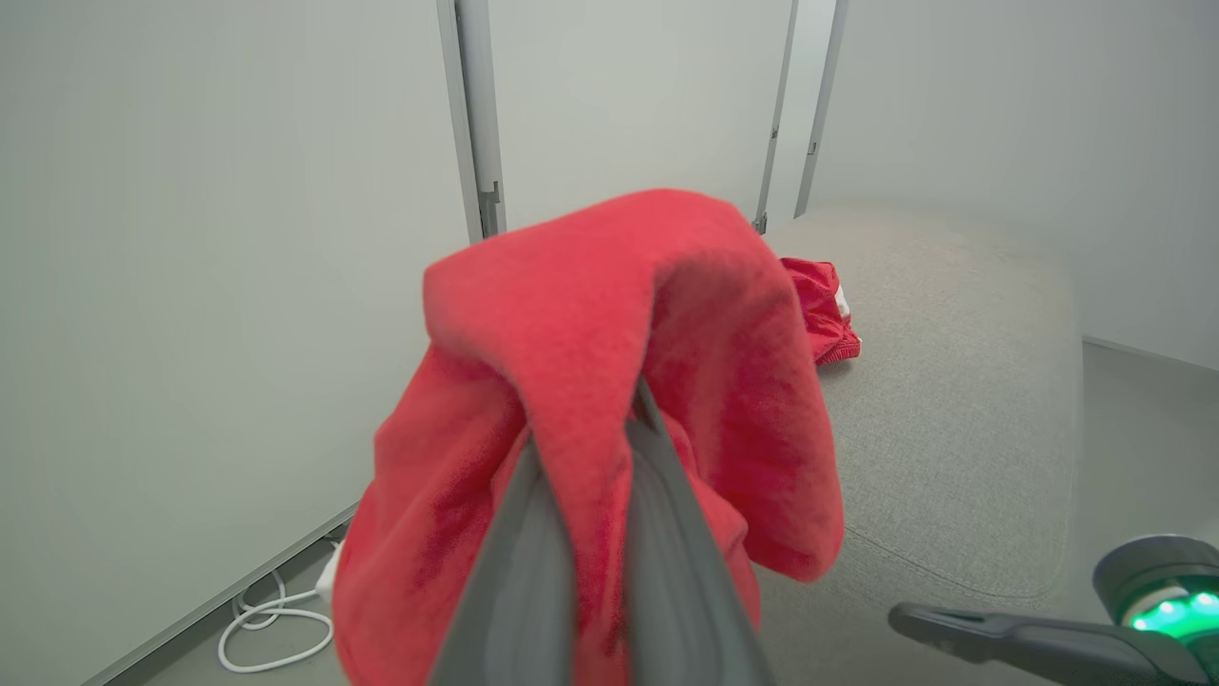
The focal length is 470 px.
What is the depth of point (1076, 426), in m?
0.466
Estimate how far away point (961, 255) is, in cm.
81.1
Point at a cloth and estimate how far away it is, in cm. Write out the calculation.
Pixel: (835, 344)
Endpoints: (807, 261), (840, 359)
Apparent size = √((840 − 807)² + (359 − 261)²) = 103 px
True size ≈ 10.9 cm
Depth = focal length × true size ÷ apparent size = 470 × 10.9 ÷ 103 = 49.7 cm
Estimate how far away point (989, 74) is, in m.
1.078
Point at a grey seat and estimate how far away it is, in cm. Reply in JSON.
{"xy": [954, 398], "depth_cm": 47.3}
